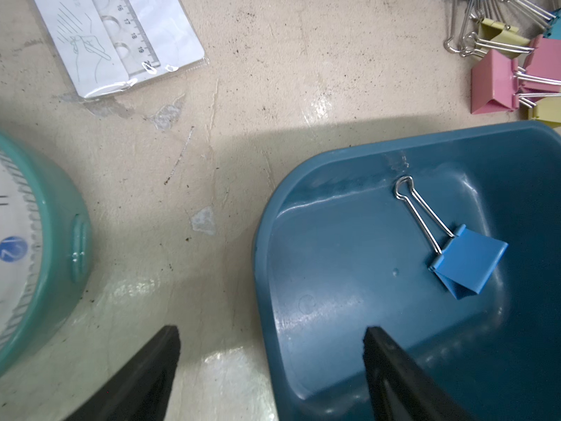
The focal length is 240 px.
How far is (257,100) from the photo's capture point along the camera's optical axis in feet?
0.543

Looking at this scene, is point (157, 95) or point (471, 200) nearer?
point (157, 95)

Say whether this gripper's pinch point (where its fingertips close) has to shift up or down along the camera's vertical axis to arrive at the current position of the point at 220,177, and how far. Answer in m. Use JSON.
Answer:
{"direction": "up", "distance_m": 0.069}

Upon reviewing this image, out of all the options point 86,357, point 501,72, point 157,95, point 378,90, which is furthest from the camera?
point 501,72

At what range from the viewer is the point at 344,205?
0.178 meters

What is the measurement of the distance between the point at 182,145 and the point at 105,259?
0.075m

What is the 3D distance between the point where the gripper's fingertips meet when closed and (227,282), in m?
0.060

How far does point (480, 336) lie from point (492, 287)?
0.043m

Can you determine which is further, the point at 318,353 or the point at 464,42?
the point at 464,42

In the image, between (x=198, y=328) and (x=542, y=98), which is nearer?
(x=198, y=328)

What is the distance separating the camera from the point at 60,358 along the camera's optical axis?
0.396 feet

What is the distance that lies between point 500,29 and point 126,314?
401 millimetres

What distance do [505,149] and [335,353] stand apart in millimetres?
192

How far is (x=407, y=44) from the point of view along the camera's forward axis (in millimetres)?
213

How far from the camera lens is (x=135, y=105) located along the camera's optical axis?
141mm

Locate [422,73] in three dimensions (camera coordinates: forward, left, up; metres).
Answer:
(0.214, -0.130, 0.117)

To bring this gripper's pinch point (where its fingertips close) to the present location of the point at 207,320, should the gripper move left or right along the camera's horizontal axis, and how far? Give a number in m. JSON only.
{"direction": "left", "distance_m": 0.043}

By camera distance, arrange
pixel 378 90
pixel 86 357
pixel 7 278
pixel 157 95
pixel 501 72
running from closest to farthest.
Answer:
pixel 7 278, pixel 86 357, pixel 157 95, pixel 378 90, pixel 501 72

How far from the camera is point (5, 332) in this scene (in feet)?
0.289

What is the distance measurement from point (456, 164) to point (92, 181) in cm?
26.9

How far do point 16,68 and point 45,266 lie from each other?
112 mm

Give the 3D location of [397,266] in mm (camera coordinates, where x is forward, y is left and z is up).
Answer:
(185, -90, -41)

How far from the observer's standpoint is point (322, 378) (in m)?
0.158

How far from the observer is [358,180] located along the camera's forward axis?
0.560 feet

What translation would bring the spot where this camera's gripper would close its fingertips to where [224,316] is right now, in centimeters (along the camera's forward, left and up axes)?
(4.8, 3.3, -1.2)

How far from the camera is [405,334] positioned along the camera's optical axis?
7.12 inches

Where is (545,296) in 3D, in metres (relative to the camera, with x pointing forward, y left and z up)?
(0.181, -0.200, -0.061)
